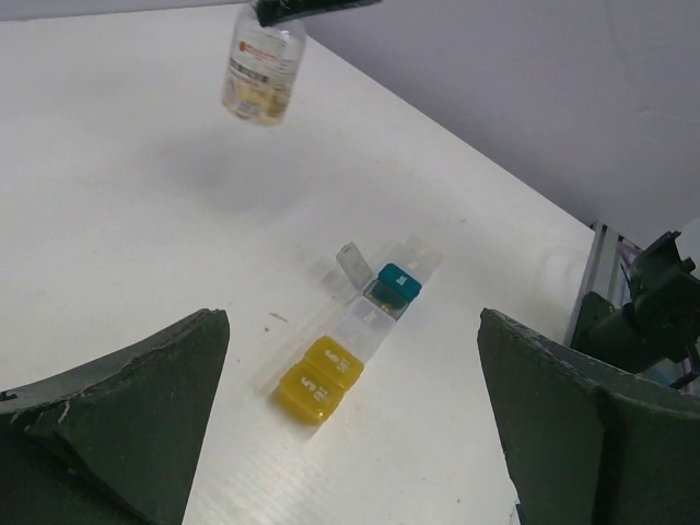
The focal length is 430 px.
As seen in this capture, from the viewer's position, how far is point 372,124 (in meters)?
0.622

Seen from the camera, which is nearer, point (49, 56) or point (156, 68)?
point (49, 56)

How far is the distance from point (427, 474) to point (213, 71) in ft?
1.758

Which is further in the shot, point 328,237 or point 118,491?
point 328,237

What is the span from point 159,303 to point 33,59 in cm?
33.8

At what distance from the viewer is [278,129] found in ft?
1.734

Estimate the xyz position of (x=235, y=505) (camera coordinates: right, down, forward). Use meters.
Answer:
(-0.069, 0.145, 0.257)

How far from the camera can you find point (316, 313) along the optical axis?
37.1 centimetres

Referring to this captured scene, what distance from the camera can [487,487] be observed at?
0.324m

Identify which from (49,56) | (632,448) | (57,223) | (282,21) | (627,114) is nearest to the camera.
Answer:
(632,448)

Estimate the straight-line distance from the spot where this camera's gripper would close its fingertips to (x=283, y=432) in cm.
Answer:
18.1

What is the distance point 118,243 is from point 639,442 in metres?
0.367

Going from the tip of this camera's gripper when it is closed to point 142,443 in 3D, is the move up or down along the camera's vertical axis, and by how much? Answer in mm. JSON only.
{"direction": "down", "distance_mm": 20}

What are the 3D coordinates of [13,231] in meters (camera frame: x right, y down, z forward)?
(-0.254, -0.027, 0.319)

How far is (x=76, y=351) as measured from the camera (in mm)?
281

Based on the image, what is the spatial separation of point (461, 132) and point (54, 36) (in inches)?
23.16

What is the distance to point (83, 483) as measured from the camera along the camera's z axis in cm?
7.3

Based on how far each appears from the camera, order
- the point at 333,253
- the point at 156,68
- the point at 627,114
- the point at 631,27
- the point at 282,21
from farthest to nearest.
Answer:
1. the point at 627,114
2. the point at 631,27
3. the point at 156,68
4. the point at 333,253
5. the point at 282,21

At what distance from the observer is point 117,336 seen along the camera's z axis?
0.297 metres

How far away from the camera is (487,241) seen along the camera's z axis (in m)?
0.536

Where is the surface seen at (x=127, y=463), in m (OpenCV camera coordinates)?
(-0.045, 0.040, 0.086)

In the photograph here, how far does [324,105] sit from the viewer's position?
1.995 ft

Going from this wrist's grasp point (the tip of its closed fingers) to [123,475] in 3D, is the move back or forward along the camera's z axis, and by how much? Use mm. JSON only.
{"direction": "back", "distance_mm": 65}

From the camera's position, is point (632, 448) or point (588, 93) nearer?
point (632, 448)

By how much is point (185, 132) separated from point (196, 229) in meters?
0.143

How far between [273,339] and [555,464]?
271mm

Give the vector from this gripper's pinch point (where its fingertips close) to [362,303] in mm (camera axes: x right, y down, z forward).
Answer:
(10, 13, 218)
